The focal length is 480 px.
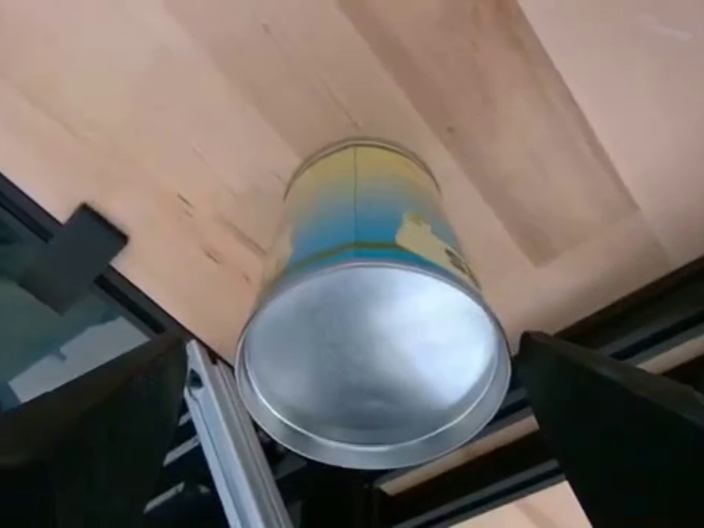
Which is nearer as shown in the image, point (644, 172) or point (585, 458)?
point (585, 458)

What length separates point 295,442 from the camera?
12.5 cm

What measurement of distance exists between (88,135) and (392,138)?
122 millimetres

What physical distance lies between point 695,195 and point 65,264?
269mm

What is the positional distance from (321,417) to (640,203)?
159 millimetres

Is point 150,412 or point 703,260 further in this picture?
point 703,260

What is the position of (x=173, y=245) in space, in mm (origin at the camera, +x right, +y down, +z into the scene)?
(-82, -8, 211)

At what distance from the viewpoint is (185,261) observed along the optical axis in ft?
0.707

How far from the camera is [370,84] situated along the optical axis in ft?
0.576

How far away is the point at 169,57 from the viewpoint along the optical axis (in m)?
0.170

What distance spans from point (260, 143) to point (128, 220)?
0.072 metres

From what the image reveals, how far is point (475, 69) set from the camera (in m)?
0.173

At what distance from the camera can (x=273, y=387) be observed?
0.120 metres

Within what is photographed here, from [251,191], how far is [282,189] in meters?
0.013

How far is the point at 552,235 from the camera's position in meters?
0.208

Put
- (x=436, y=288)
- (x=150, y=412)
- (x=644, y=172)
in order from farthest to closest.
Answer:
1. (x=644, y=172)
2. (x=436, y=288)
3. (x=150, y=412)

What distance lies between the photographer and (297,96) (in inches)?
6.98

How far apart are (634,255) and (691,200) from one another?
0.030 m

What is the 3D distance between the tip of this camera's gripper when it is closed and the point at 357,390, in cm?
1.7

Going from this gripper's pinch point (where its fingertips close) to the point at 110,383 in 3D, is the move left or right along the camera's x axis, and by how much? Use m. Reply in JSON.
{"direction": "left", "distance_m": 0.041}

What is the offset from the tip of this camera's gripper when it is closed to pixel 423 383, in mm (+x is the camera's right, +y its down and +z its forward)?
(16, 11, 10)

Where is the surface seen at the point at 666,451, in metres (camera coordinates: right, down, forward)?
(0.045, 0.027, 0.072)

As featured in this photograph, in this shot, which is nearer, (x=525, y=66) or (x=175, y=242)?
(x=525, y=66)

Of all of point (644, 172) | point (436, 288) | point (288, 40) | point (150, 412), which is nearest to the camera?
point (150, 412)

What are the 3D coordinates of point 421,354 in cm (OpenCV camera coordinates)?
(1.6, 2.2, 11.5)

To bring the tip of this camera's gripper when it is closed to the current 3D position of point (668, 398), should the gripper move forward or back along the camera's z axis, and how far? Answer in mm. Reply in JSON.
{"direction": "back", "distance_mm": 35}

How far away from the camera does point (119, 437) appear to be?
73 millimetres
